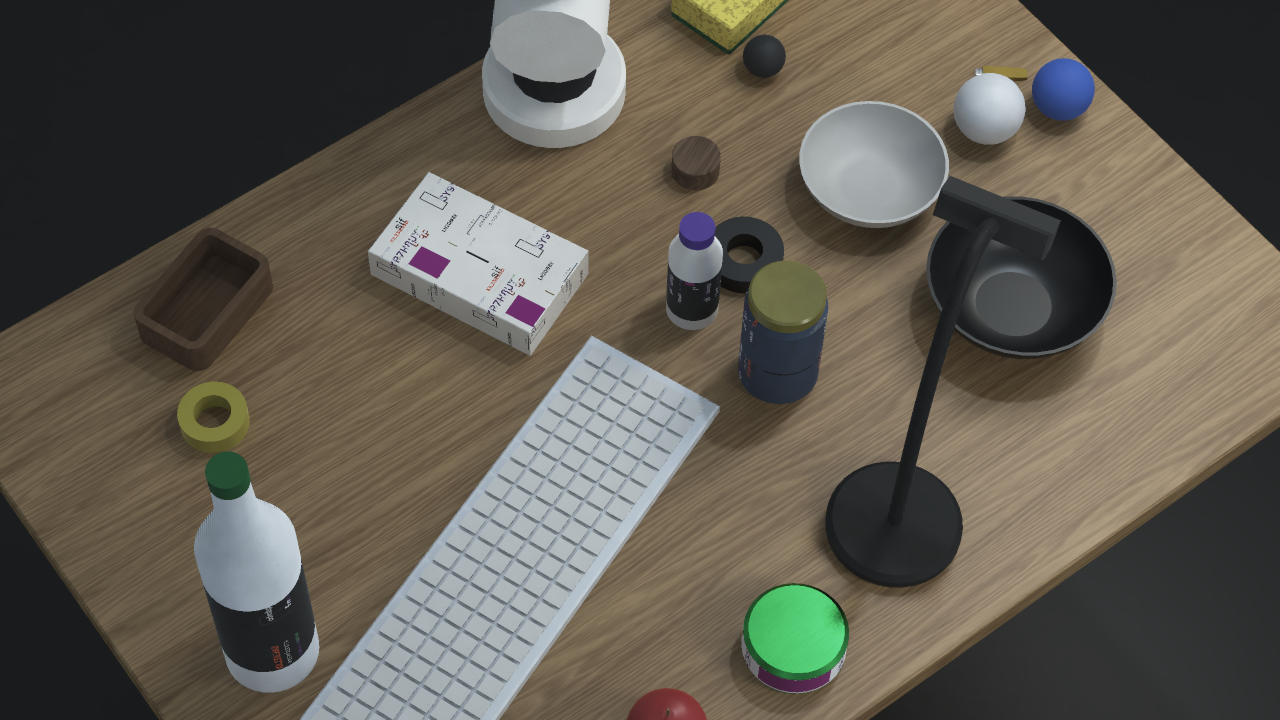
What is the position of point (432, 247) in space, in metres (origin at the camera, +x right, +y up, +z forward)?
(-0.180, 0.098, 2.198)

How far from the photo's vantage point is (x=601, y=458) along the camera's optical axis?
83.38 inches

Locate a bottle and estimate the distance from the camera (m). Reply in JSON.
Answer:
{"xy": [694, 273], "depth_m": 2.129}

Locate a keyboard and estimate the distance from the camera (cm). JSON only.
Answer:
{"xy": [523, 547], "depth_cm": 207.7}

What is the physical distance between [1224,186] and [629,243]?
117.5 centimetres

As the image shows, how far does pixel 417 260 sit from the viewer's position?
2.191 m

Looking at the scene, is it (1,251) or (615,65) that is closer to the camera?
(615,65)

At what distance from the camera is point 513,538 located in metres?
2.078

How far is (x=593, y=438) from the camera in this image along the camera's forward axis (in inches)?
83.76

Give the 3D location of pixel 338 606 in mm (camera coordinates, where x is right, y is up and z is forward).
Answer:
(-246, -201, 2062)

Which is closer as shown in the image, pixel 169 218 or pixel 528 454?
pixel 528 454

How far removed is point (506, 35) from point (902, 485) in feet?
1.715

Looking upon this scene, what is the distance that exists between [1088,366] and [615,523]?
0.442 metres

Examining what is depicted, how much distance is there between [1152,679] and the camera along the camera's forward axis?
280.9 cm

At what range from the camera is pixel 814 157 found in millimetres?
2279

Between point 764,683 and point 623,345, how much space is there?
1.114ft

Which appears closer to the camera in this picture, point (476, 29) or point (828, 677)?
point (828, 677)

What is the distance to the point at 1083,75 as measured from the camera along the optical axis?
2.290 meters

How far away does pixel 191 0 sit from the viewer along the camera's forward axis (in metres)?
3.282
